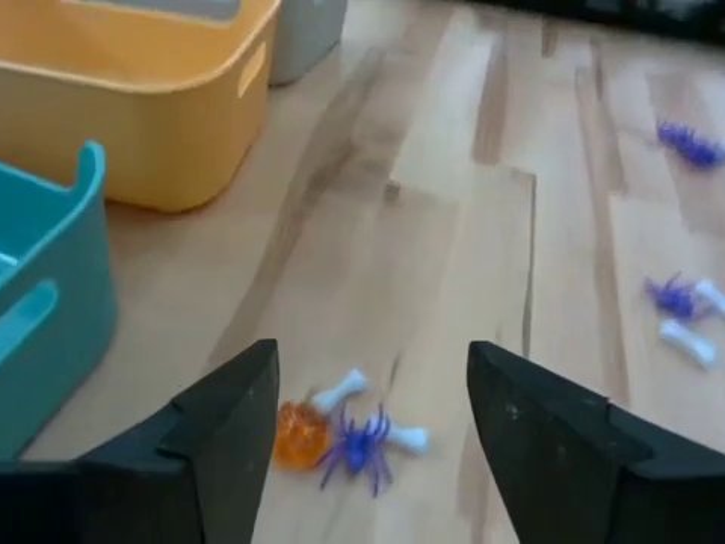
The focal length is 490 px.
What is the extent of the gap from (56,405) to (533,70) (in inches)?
16.42

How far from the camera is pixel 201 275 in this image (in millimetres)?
229

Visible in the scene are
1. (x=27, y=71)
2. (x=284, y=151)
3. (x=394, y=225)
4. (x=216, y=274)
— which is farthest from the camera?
(x=284, y=151)

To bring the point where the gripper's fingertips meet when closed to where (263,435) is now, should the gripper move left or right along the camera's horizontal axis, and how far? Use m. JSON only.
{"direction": "left", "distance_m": 0.021}

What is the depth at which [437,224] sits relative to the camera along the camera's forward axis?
274mm

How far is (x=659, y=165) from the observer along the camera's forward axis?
0.34m

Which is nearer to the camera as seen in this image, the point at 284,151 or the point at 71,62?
the point at 284,151

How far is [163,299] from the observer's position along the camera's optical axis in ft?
0.71

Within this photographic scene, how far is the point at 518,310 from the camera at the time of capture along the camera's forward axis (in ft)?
0.79

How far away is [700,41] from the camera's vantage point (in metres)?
0.49

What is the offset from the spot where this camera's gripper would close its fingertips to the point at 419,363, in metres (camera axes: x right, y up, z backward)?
(0.021, -0.019, -0.102)

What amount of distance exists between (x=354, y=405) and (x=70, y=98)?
17.0 centimetres

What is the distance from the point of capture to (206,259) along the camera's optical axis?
236 mm

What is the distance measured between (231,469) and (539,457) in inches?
1.89

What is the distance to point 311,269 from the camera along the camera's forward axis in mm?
240

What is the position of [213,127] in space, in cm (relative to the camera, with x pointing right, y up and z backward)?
(-6.9, 6.6, -22.1)

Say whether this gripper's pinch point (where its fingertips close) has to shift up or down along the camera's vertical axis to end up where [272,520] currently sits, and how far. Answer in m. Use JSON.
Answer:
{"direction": "down", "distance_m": 0.064}

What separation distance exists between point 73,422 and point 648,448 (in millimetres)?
186

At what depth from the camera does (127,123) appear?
0.654 feet

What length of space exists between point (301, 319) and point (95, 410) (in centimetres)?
9.0

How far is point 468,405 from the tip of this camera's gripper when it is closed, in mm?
106

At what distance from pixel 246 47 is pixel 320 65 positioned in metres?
0.17

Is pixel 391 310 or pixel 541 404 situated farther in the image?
pixel 391 310

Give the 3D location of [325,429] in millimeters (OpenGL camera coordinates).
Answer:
(-14, -60, -184)

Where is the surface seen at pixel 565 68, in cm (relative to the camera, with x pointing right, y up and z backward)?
(17.2, 17.3, -42.7)

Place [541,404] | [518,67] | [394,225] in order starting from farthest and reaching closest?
[518,67]
[394,225]
[541,404]

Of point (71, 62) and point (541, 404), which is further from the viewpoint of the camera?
point (71, 62)
